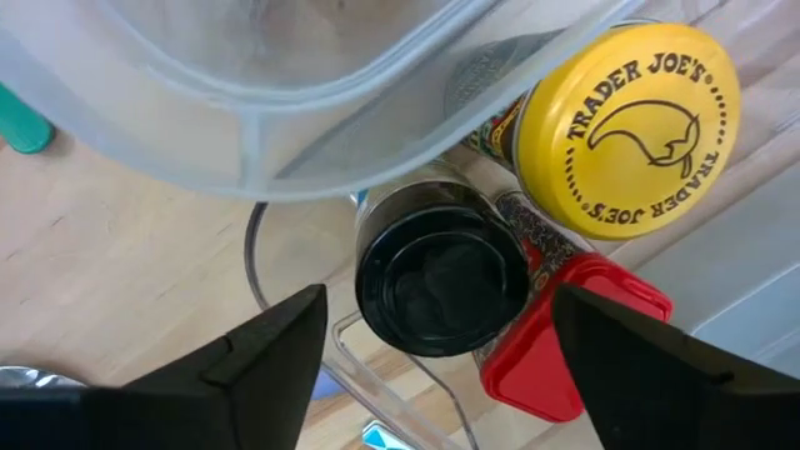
(1) If the image is cropped to the columns between its left edge and the yellow lid seen at column 625, row 129's center, is the black lid seen at column 440, row 284's center inside the crop?
Solution: yes
(2) If the arm picks up the black lid seen at column 440, row 284 and sets it down on the yellow lid seen at column 625, row 129, is its sideways motion in the image rightward?
Solution: yes
